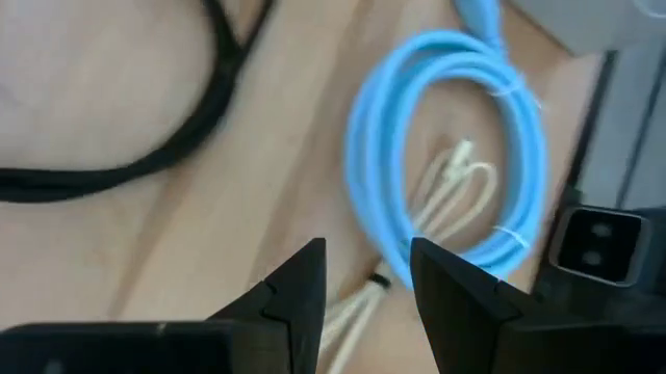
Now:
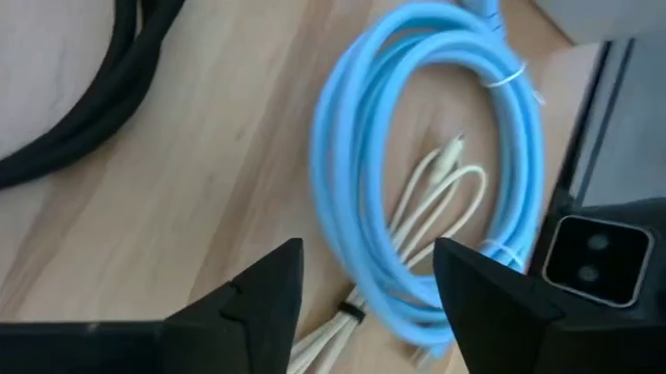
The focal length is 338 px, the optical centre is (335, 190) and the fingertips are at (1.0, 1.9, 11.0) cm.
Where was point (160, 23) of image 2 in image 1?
[236, 63]
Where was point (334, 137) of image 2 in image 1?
[364, 141]
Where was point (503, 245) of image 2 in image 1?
[510, 231]
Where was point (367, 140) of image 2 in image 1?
[391, 143]
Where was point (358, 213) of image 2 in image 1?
[384, 203]
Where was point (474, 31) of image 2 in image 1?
[479, 52]
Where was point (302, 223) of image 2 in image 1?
[338, 209]
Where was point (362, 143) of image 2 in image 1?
[386, 145]
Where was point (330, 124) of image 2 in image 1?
[360, 130]
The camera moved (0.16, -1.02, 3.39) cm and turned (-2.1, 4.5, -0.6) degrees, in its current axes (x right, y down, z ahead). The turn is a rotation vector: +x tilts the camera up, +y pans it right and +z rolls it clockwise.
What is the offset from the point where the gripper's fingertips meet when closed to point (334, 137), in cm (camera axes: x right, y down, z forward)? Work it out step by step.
In image 1: (364, 141)
Lens distortion: small
Without the rotation = (364, 141) rotated by (2.1, -4.5, 0.6) degrees = (338, 129)
Parallax in y = 129 − 137 = -8 px, too small to triangulate
Depth ≈ 10.9 cm
Right of the camera = (x − centre x) × depth ÷ focal length = (334 − 335) × 10.9 ÷ 338 = 0.0 cm
Down from the camera = (y − centre y) × depth ÷ focal length = (137 − 190) × 10.9 ÷ 338 = -1.7 cm
Offset = (right, down, depth) − fingertips = (0.0, -1.7, 10.9) − (1.0, 1.9, 11.0) = (-1.0, -3.6, -0.1) cm
Between the fingers? no
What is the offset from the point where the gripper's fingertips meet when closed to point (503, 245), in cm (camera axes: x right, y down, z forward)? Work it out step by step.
In image 1: (510, 231)
Lens distortion: small
Without the rotation = (510, 231) rotated by (2.1, -4.5, 0.6) degrees = (477, 219)
Parallax in x = 477 − 503 = -26 px
Pixels from centre = 477 − 335 = 142 px
Depth = (focal length × move right − pixels from centre × move ahead) ÷ parallax = (338 × 0.16 − 142 × 3.39) ÷ (-26) = (54.08 − 481.38) ÷ (-26) = -427.3 ÷ (-26) = 16.4 cm
Right of the camera = (x − centre x) × depth ÷ focal length = (503 − 335) × 16.4 ÷ 338 = 8.2 cm
Down from the camera = (y − centre y) × depth ÷ focal length = (245 − 190) × 16.4 ÷ 338 = 2.7 cm
Offset = (right, down, depth) − fingertips = (8.2, 2.7, 16.4) − (1.0, 1.9, 11.0) = (7.2, 0.8, 5.4) cm
Between the fingers? no
